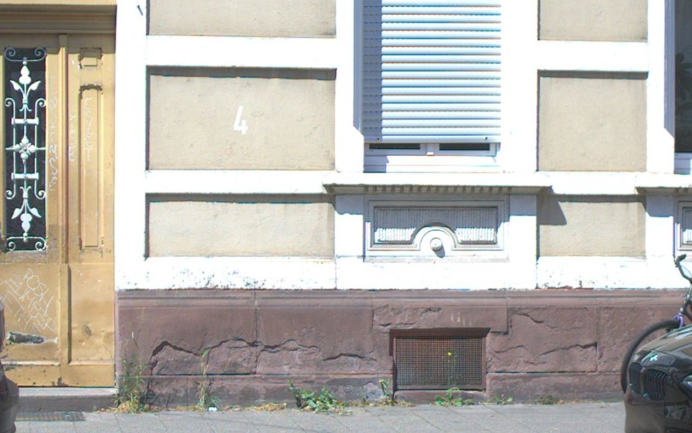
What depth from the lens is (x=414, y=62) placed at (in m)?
15.9

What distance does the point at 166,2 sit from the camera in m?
15.4

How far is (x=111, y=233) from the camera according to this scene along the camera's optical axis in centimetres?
1560

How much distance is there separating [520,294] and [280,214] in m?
1.86

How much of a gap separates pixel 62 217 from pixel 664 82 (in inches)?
180

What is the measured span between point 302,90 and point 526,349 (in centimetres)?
250

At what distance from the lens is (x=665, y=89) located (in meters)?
16.0

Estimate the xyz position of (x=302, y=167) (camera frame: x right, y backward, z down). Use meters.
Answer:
(-0.32, -15.54, -0.35)

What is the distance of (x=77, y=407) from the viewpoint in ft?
49.5

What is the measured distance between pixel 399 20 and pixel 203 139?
5.69ft

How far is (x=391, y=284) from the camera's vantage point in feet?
51.1

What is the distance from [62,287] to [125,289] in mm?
453

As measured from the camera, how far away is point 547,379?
51.5 ft

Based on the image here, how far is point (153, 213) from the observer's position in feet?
50.3

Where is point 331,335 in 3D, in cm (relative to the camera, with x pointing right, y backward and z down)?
(-11, -1543, 86)

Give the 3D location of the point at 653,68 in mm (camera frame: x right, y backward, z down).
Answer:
(2292, -15923, -1094)

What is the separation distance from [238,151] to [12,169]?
166 cm

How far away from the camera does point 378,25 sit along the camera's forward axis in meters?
15.8
